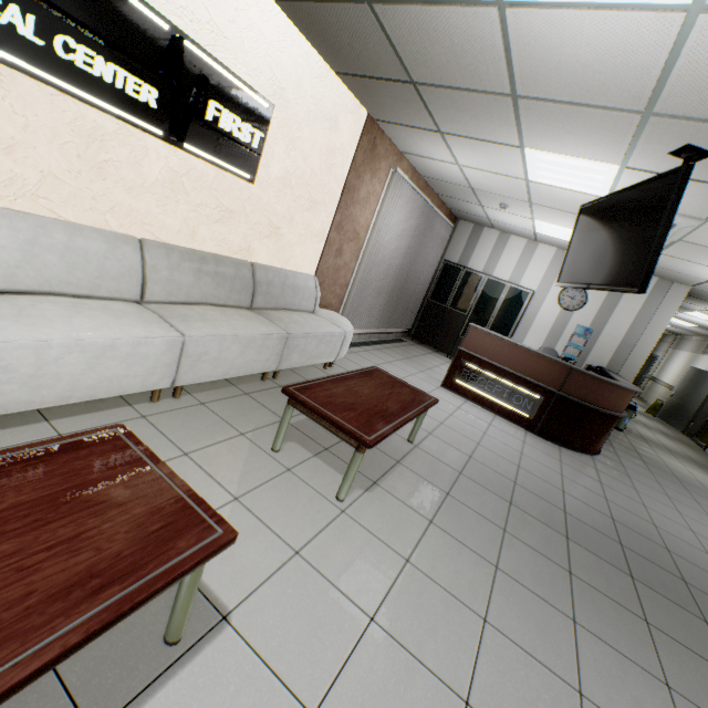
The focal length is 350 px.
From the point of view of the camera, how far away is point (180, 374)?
2.79 meters

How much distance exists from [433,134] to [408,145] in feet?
2.60

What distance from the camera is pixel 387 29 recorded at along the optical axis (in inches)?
111

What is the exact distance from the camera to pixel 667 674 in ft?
6.84

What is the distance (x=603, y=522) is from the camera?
3600mm

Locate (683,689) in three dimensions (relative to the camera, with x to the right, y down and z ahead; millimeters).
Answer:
(1879, 1917, 2021)

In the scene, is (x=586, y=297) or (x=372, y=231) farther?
(x=586, y=297)

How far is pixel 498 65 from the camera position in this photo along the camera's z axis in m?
2.74

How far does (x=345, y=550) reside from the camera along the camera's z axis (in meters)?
2.09

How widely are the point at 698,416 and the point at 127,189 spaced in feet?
50.1

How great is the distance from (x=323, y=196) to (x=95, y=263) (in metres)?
2.90

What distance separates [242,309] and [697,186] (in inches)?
182

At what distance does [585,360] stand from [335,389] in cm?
741

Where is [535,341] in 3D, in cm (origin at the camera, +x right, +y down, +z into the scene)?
(434, -30, 844)

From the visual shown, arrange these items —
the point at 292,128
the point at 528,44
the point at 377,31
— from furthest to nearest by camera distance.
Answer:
the point at 292,128 → the point at 377,31 → the point at 528,44

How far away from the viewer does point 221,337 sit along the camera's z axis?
2.99m

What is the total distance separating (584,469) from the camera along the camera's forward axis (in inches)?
192

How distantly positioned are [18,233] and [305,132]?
2892 millimetres

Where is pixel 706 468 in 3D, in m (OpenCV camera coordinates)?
(7.70, 2.50, 7.74)

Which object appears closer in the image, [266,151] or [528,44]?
[528,44]

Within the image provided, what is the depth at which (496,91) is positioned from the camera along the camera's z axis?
10.1 ft

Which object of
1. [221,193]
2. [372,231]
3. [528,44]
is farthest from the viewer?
[372,231]
